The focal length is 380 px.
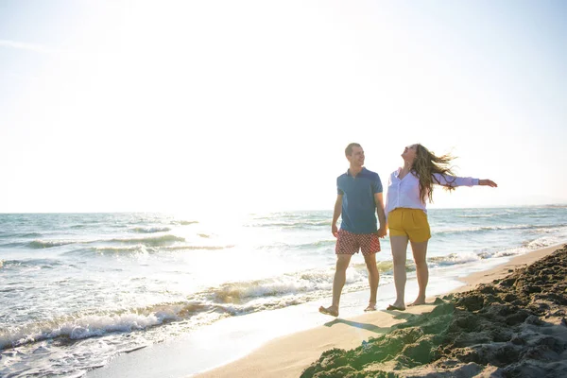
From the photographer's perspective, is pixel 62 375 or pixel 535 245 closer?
pixel 62 375

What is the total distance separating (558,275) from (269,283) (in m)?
4.82

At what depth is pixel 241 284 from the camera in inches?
292

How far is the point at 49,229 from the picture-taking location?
111ft

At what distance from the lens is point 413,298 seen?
581 cm

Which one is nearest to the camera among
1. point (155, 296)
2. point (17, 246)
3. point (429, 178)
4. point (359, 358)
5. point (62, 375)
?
point (359, 358)

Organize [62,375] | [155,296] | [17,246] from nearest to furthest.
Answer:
[62,375]
[155,296]
[17,246]

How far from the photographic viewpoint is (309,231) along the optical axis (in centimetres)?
2709

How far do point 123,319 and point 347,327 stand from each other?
10.1ft

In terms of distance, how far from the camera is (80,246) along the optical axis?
19281mm

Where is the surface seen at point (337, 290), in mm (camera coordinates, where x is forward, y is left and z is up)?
(4730, -679, -1269)

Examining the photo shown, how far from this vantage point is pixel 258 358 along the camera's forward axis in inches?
139

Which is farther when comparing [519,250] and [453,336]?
[519,250]

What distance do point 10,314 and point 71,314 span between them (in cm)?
99

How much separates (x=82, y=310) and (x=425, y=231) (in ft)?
16.8

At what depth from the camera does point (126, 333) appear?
195 inches

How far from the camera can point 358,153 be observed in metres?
4.73

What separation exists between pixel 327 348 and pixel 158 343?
2112mm

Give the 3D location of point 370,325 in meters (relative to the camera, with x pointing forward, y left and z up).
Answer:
(4.04, -0.93, -1.46)

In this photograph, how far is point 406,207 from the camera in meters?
4.47

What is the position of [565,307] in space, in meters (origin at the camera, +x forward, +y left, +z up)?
(2.91, -2.16, -0.91)

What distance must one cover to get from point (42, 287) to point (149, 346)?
471cm

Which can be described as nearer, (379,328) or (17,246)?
(379,328)
